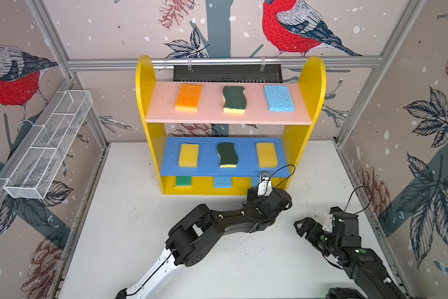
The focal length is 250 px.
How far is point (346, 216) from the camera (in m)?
0.677
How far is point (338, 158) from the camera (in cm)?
116.8
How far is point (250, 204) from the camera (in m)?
0.796
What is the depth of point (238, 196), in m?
1.036
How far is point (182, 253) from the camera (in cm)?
58.0
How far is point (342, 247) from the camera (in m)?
0.655
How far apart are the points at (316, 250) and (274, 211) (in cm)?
19.8
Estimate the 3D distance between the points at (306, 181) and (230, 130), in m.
0.431
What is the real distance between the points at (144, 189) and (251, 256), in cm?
51.2
